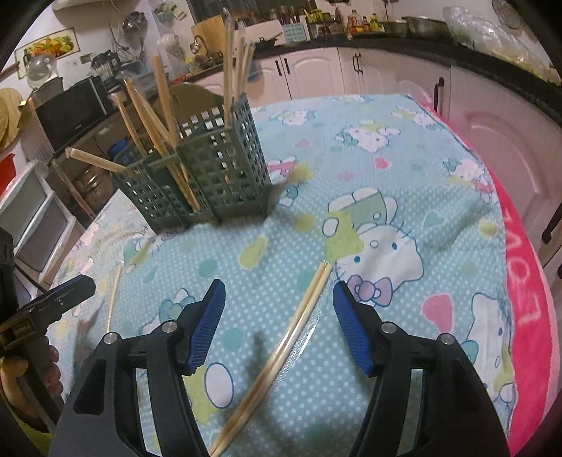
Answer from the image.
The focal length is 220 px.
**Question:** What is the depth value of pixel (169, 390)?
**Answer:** 4.4cm

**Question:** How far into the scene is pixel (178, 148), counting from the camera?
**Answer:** 17.8cm

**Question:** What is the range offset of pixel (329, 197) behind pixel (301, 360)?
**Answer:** 9.4cm

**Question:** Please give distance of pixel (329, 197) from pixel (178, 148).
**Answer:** 16.2cm

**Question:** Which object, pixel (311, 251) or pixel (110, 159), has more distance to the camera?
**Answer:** pixel (110, 159)

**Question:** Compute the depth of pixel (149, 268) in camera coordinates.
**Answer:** 22.8cm

